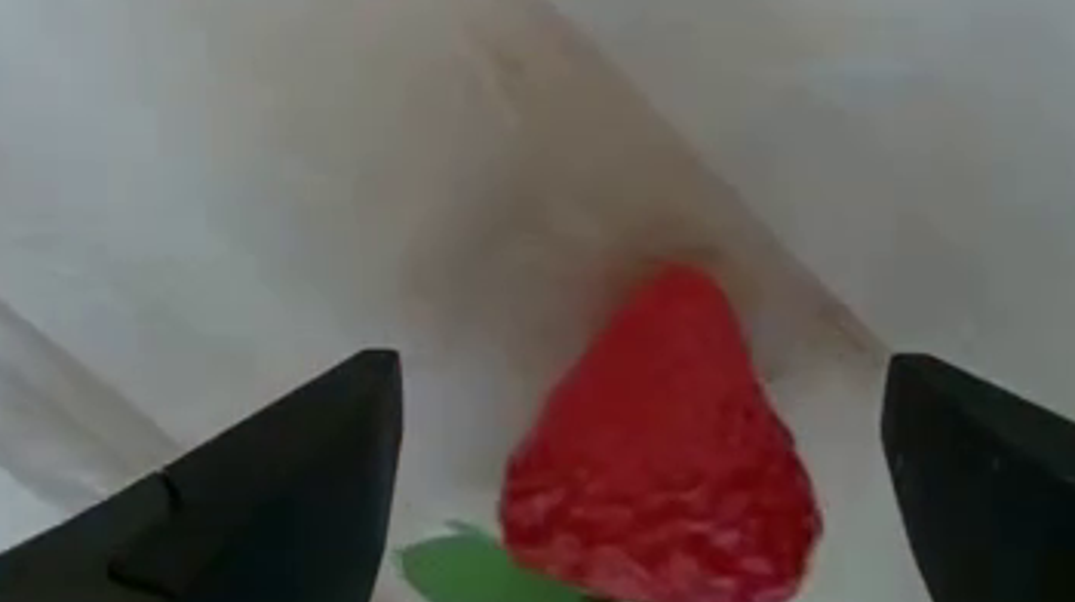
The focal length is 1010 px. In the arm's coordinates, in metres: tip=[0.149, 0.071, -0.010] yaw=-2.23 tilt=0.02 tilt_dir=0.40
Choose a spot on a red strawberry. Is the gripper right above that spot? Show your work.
Red strawberry: at (655, 492)
Going straight down, the gripper lands at: (649, 394)
Error right in the image: about -0.001 m
Error up in the image: about -0.001 m
Image right, in the arm's axes = (cos(yaw), sin(yaw)) = (cos(-2.23), sin(-2.23)) = (-0.612, -0.790)
Image up, in the arm's axes = (-sin(yaw), cos(yaw)) = (0.790, -0.612)
Move = error right * image right + error up * image up = -0.001 * (-0.612, -0.790) + (-0.001) * (0.790, -0.612) = (0.000, 0.001) m
Target = tip + move = (0.149, 0.071) + (0.000, 0.001) = (0.149, 0.072) m
Length of the move = sqrt(0.000^2 + 0.001^2) = 0.001 m
Lined up (within 0.02 m)? 0.001 < 0.02, so yes
